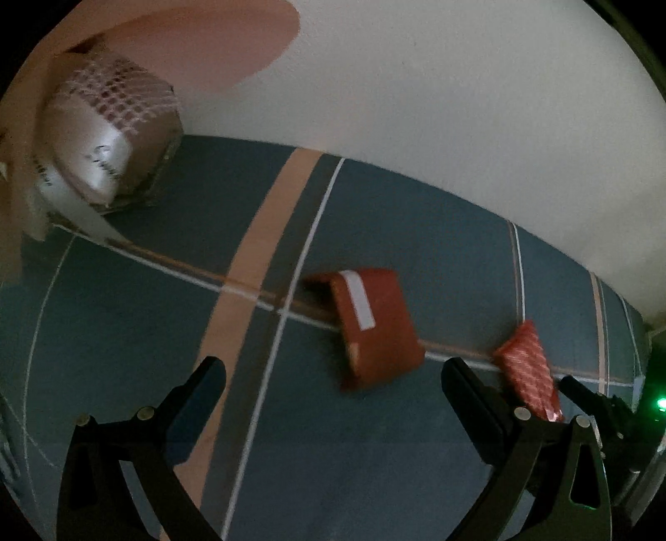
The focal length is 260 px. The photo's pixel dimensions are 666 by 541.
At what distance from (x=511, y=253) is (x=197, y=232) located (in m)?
0.29

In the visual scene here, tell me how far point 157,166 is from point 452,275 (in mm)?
287

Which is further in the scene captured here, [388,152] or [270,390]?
[388,152]

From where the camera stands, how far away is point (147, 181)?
176 millimetres

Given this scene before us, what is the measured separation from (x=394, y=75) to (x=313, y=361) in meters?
0.22

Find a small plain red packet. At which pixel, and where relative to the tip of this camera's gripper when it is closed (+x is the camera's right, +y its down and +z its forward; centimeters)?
[375, 329], offset (2.4, -1.0, 1.0)

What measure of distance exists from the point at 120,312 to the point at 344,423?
0.18 metres

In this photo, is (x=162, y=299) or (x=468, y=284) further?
(x=468, y=284)

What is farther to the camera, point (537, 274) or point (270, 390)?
point (537, 274)

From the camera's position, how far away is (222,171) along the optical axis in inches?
7.76

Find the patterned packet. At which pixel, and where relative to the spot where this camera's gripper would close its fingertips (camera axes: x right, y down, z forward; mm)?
(527, 371), offset (156, 34, 21)

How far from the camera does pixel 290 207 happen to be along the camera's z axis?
0.626 ft

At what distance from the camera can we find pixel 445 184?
225 millimetres

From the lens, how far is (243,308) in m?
0.16

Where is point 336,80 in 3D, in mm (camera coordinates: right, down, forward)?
(3, -164, 156)

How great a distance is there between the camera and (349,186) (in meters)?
0.21

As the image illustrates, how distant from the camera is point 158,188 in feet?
0.60

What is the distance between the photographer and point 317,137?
0.690 ft

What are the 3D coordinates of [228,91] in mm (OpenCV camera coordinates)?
(-95, -179, 170)
